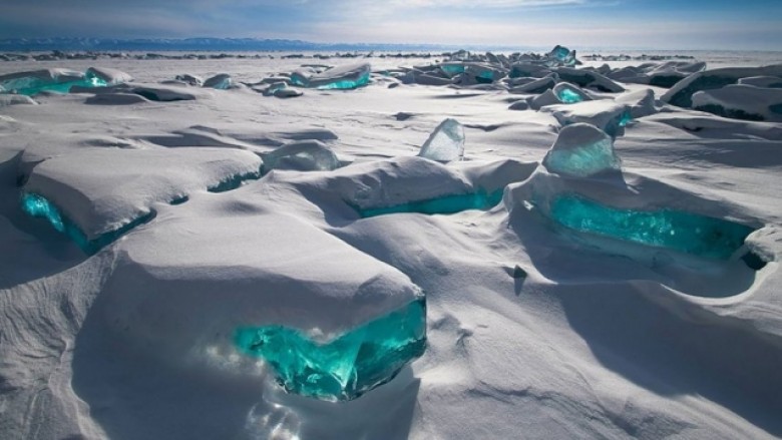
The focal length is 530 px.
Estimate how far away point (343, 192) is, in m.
2.788
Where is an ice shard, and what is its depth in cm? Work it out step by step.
Position in the image: (653, 227)
Endpoints: (550, 208), (743, 243)
Span in the image = sqrt((743 - 550)^2 + (243 - 208)^2) = 196 px
Physical span: about 95.6 cm
Depth = focal length * physical span / span in the image = 530 * 95.6 / 196 = 258.5 cm
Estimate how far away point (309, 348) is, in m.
1.661
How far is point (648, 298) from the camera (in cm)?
209.6
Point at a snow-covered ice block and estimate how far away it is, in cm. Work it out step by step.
Position in the image: (266, 297)
Endpoints: (115, 264), (425, 336)
Span in the image = sqrt((425 - 115)^2 + (336 - 264)^2) = 318 px
Physical span: about 104.6 cm
Depth = focal length * physical span / span in the image = 530 * 104.6 / 318 = 174.3 cm
